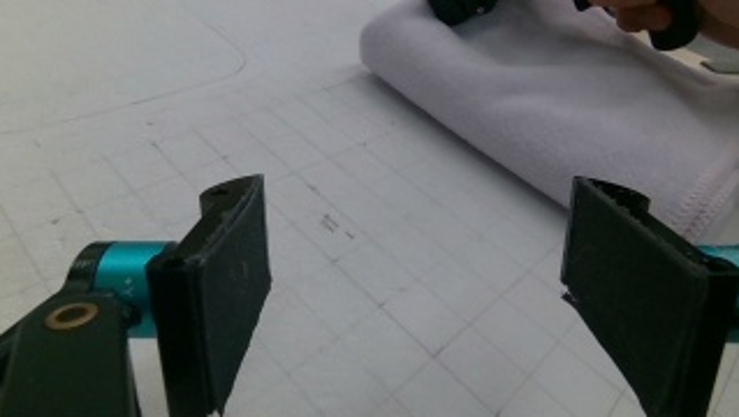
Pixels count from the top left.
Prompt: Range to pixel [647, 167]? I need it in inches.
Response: 8.1 in

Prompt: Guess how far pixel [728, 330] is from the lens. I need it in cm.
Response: 6.9 cm

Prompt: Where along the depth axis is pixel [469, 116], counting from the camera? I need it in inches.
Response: 9.6 in

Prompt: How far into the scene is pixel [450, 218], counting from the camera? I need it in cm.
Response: 21.3 cm

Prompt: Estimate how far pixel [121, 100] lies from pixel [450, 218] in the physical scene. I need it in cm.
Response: 16.1 cm

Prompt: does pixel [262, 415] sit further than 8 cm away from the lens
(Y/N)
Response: Y

